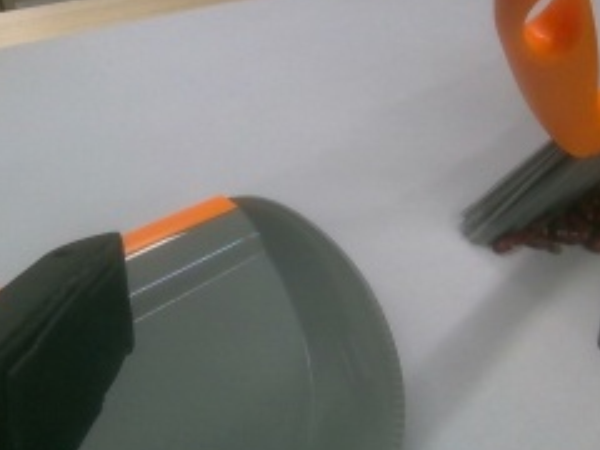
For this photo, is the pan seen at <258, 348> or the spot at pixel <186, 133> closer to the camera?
The pan seen at <258, 348>
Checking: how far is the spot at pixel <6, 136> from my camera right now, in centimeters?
~26.7 cm
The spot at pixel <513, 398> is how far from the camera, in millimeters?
~188 mm
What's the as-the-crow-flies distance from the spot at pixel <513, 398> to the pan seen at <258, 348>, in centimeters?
~9.1 cm
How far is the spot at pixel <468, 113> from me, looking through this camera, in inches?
~12.9 in
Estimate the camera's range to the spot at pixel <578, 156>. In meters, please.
~0.209 m
